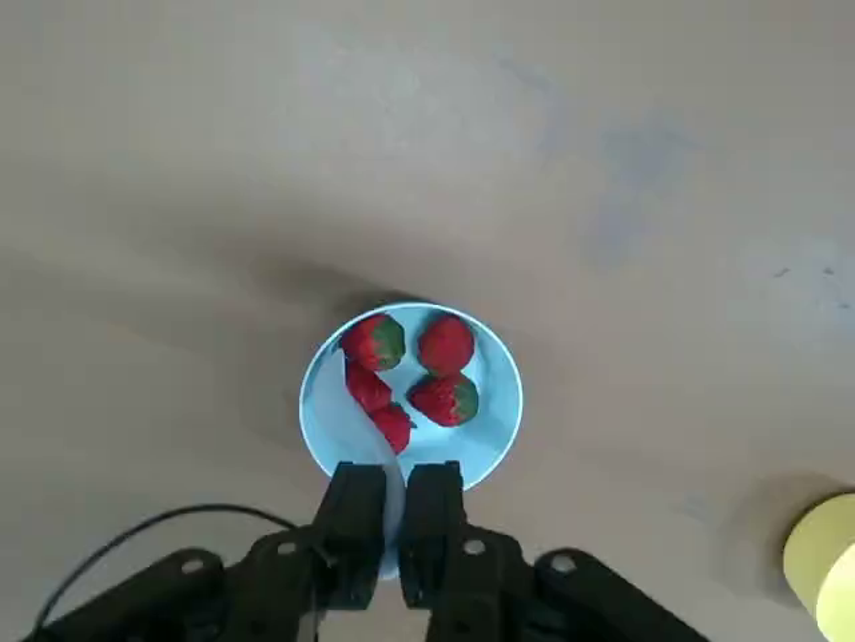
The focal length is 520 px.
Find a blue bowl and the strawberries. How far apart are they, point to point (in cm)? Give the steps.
Blue bowl: pixel (498, 404), depth ≈ 29.9 cm
Strawberries: pixel (445, 345), depth ≈ 28.4 cm
Offset in the image plane ≈ 4.7 cm
Depth offset = 29.9 - 28.4 = 1.5 cm
Total distance = sqrt(offset in the image plane^2 + depth offset^2) = sqrt(4.7^2 + 1.5^2) = 4.9 cm
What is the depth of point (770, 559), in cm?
41.0
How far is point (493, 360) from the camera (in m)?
0.296
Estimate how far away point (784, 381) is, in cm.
36.0
